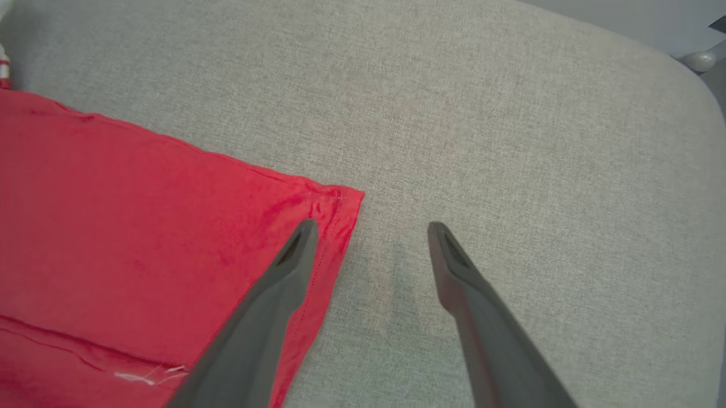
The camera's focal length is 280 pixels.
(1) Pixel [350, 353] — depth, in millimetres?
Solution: 175 millimetres
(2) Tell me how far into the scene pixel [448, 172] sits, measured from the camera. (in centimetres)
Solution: 19.5 centimetres
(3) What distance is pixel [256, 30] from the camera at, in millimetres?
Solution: 211 millimetres
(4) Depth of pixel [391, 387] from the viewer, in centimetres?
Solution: 17.3 centimetres
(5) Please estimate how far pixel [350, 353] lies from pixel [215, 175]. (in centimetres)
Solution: 14.4 centimetres
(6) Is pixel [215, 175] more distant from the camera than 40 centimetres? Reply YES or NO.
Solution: NO
